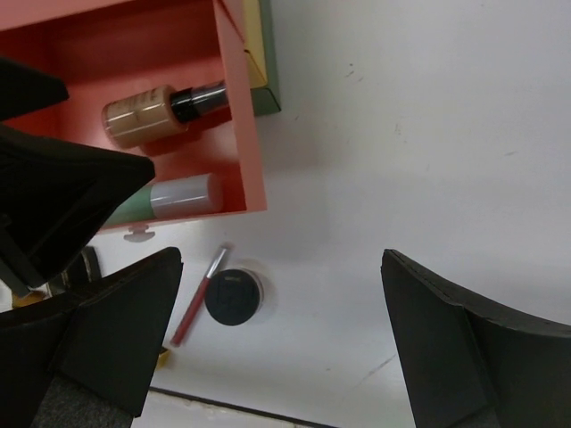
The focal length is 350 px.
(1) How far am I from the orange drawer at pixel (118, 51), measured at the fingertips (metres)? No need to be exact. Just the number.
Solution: 0.24
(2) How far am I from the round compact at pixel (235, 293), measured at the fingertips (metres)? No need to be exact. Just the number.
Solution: 0.25
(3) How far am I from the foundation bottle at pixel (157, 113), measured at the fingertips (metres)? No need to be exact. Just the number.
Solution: 0.16
